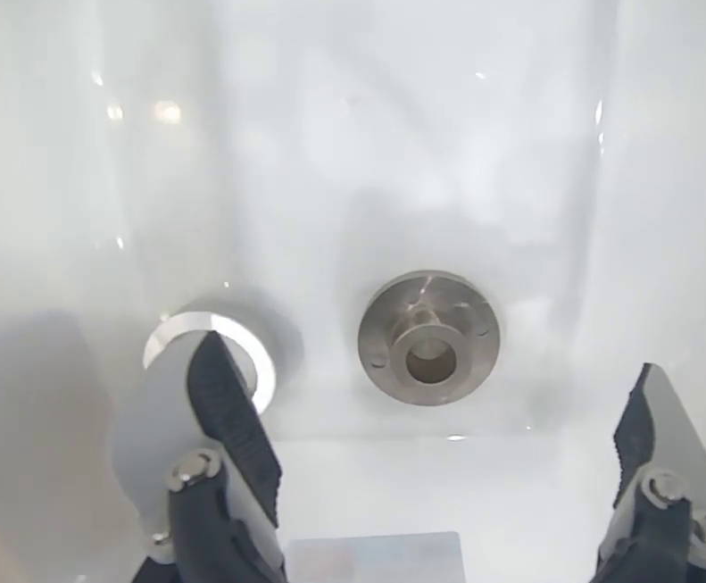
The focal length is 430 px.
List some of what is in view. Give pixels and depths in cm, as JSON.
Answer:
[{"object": "grey flanged metal bushing", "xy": [428, 338], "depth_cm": 15.6}]

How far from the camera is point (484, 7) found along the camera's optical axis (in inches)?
5.67

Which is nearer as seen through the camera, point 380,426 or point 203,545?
point 203,545

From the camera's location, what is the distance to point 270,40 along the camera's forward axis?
0.153 metres

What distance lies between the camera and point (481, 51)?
147mm

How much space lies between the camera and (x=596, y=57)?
0.472 ft

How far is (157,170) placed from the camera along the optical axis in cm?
16.6

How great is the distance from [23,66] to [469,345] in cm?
18.1

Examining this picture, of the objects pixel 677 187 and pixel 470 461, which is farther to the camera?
pixel 470 461

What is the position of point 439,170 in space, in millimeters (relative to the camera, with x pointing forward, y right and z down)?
(158, 31, -44)

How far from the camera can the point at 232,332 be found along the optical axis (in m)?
0.168

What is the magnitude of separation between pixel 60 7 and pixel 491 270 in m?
0.171

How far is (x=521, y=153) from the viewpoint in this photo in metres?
0.154

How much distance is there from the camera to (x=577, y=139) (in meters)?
0.151

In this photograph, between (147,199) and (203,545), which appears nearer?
(203,545)

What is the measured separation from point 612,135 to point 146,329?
7.61 inches

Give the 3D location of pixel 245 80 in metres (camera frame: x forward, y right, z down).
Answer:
(0.156, -0.035, -0.070)

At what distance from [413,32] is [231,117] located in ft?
0.221
